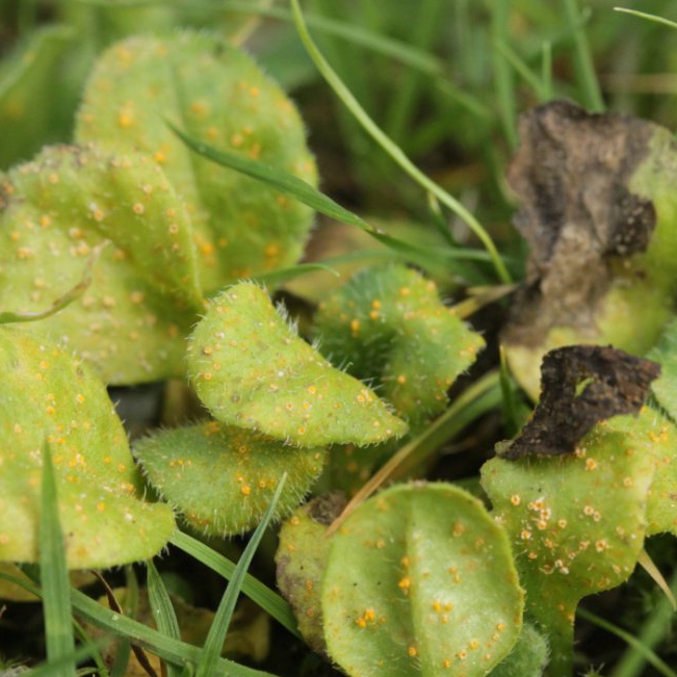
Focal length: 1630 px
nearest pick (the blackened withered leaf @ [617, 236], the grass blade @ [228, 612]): The grass blade.
